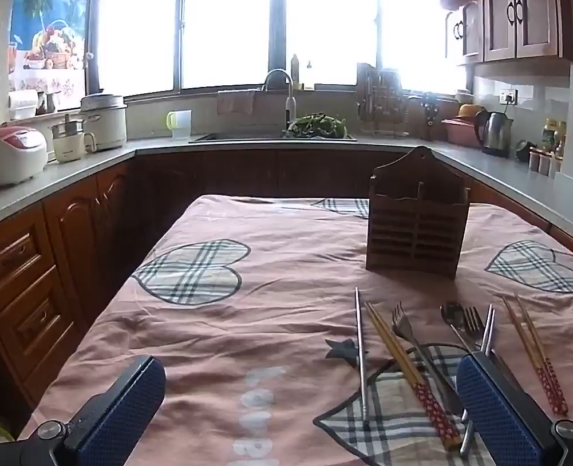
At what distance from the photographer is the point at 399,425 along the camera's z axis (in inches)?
10.04

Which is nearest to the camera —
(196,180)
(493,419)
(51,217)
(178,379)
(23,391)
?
(493,419)

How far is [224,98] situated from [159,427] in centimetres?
203.4

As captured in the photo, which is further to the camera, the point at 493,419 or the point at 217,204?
the point at 217,204

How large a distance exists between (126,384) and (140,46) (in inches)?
103.21

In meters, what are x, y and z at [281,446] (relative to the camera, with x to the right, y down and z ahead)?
(-0.006, 0.164, 0.237)

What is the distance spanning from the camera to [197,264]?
0.534 metres

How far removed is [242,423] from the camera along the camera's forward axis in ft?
0.854

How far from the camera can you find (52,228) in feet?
3.329

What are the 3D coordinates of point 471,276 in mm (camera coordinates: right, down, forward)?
(286, 65, 492)

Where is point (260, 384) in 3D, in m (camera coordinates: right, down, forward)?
(-0.026, 0.140, 0.306)

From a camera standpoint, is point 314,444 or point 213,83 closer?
point 314,444

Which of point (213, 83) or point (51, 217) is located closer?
point (51, 217)

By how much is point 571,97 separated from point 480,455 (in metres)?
1.239

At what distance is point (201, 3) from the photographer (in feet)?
6.561

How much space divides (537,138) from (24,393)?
231.0 cm

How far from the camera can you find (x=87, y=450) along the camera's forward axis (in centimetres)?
6.0

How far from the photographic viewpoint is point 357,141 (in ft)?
5.296

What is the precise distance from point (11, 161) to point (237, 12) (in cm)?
172.5

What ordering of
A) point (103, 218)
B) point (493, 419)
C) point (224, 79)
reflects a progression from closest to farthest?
1. point (493, 419)
2. point (103, 218)
3. point (224, 79)

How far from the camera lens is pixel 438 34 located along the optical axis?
1.862 meters

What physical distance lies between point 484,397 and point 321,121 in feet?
5.916

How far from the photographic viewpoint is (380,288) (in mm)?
465
